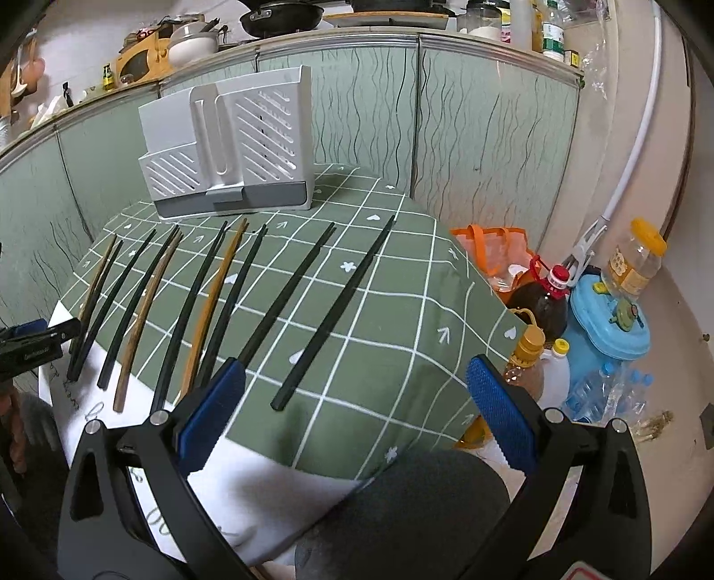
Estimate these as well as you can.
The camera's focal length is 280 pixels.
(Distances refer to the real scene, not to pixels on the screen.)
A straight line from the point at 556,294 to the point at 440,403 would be 16.7 in long.
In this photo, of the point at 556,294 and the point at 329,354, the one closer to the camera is the point at 329,354.
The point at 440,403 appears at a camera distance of 7.9 in.
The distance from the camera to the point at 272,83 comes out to 11.1 in.
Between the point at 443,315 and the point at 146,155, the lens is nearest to the point at 443,315.
